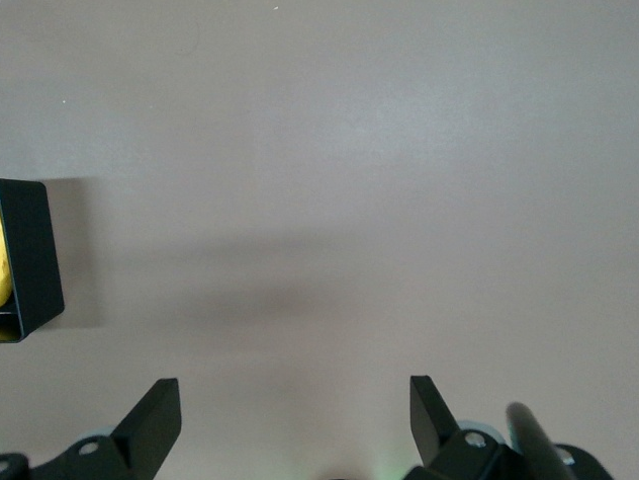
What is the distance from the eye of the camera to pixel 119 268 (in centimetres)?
65.1

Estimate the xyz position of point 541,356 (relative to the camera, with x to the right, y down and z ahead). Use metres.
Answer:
(0.363, 0.191, 0.632)

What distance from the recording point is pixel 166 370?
675 mm

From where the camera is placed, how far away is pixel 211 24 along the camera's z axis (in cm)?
57.9

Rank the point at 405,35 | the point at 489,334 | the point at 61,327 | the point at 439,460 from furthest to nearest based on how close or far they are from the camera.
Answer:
the point at 61,327 → the point at 489,334 → the point at 405,35 → the point at 439,460

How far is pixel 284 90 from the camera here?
58.9 cm

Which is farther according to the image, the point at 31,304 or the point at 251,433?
the point at 251,433

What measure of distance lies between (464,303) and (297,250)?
0.281 m

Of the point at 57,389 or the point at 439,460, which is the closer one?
the point at 439,460

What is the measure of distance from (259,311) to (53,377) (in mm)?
397

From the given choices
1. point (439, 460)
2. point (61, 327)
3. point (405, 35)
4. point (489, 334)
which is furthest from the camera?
point (61, 327)

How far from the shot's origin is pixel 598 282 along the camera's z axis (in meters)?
0.607

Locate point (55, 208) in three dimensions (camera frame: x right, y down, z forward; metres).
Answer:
(-0.434, -0.052, 0.639)

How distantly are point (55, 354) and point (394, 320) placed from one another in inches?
23.37

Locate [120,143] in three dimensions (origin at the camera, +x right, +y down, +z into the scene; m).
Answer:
(-0.314, -0.153, 0.616)

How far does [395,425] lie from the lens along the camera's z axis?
668mm

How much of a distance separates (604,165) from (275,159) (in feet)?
1.625

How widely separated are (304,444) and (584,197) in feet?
2.000

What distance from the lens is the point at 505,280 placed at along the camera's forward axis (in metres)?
0.616

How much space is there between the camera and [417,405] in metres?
0.144

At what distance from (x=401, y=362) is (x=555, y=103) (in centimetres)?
46.1

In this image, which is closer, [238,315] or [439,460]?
[439,460]

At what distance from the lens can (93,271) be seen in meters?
0.654
